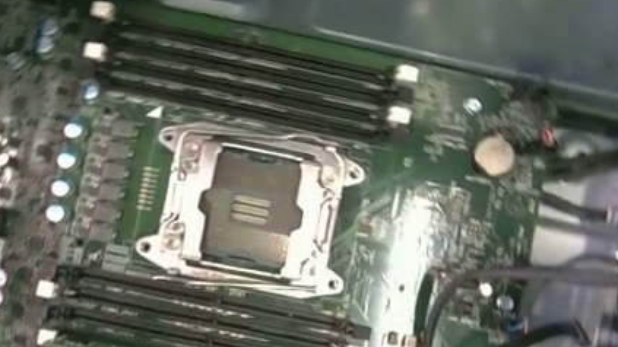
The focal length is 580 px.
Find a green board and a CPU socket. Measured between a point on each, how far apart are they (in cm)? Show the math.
Green board: pixel (421, 215), depth ≈ 29.2 cm
CPU socket: pixel (252, 197), depth ≈ 28.7 cm
Offset in the image plane ≈ 8.6 cm
Depth offset = 29.2 - 28.7 = 0.5 cm
Straight-line distance = √(offset in the image plane² + depth offset²) = √(8.6² + 0.5²) = 8.6 cm
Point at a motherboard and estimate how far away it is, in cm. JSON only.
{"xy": [193, 215], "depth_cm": 28.2}
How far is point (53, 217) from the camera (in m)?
0.278
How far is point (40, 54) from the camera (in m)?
0.288
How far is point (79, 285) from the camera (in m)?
0.283
